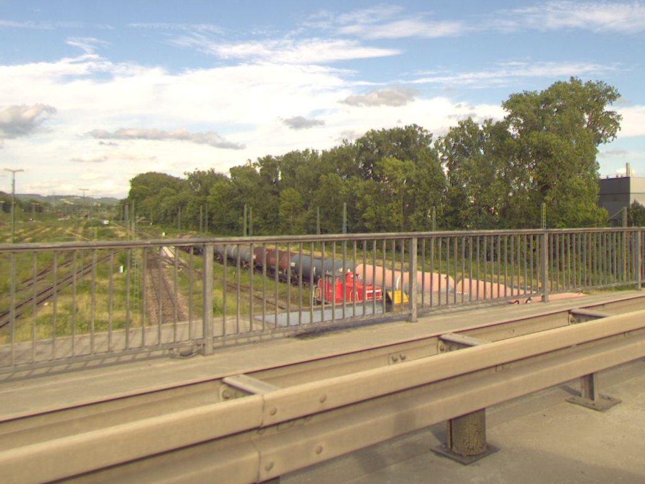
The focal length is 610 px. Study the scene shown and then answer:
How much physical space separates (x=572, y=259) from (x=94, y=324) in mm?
48037

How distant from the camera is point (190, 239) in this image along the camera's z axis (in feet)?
17.1

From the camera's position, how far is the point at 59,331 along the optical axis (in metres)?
49.4

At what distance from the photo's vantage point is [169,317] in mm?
60907

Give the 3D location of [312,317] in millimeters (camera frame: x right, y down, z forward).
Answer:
(-816, 6812, 59021)

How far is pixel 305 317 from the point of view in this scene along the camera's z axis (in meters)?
59.4

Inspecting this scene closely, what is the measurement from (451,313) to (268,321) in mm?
16403

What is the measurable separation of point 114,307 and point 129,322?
1023 centimetres

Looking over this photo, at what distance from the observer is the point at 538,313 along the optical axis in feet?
149

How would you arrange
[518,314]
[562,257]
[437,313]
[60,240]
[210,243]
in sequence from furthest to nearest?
[437,313] > [518,314] > [562,257] > [210,243] > [60,240]

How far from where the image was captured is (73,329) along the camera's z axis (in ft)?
162

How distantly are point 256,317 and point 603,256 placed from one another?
51452mm

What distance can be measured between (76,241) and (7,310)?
2643 inches

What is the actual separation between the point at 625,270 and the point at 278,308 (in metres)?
57.1

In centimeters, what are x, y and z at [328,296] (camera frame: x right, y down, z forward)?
(62, 508, 6089)

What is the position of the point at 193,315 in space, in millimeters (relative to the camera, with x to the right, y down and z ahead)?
(-12438, 6850, 61163)

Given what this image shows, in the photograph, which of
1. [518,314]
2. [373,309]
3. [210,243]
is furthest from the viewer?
[373,309]

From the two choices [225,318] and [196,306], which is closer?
[225,318]

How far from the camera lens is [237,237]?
5.49 metres

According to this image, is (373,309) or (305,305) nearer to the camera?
(373,309)

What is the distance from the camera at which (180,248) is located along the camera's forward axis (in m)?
5.28

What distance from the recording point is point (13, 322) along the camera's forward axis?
5778 centimetres

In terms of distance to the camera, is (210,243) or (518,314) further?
(518,314)
